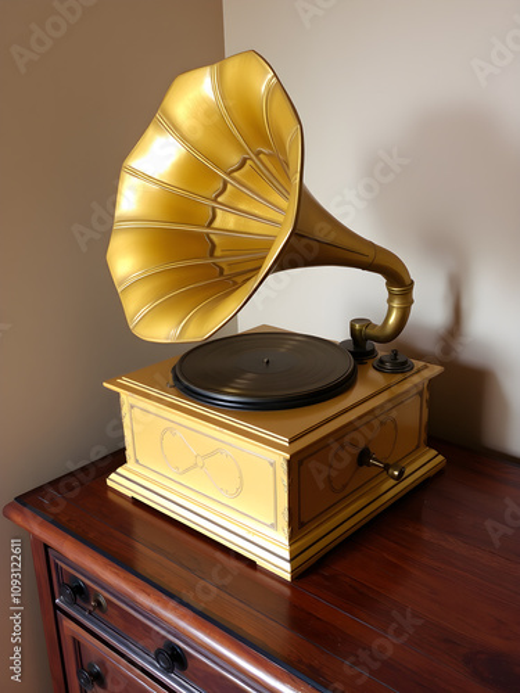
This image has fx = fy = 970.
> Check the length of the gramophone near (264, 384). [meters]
About 0.70 m, I think.
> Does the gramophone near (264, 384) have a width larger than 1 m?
nope
